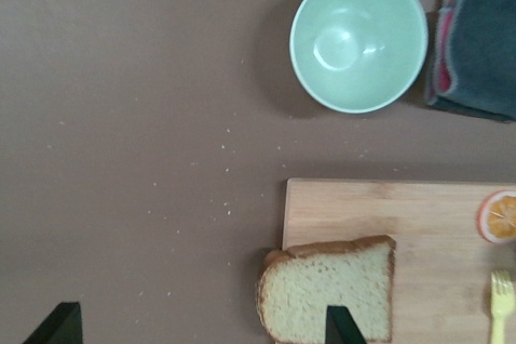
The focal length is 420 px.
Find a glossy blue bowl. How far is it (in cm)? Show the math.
Position in the image: (357, 36)
Opposite edges: (290, 40), (426, 40)
Span in pixels = 426 − 290 = 136 px
Real span ≈ 11.6 cm
Distance from the camera = focal length × real span / span in pixels = 420 × 11.6 / 136 = 35.8 cm
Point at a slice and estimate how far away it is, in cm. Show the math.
Position in the image: (304, 279)
Opposite edges: (257, 296), (391, 288)
Span in pixels = √((391 − 257)² + (296 − 288)²) = 134 px
Real span ≈ 13.9 cm
Distance from the camera = focal length × real span / span in pixels = 420 × 13.9 / 134 = 43.6 cm
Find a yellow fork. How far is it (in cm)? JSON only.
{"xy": [502, 286], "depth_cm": 45.1}
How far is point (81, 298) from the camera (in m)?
0.438
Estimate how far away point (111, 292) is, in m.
0.439
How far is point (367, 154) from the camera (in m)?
0.433
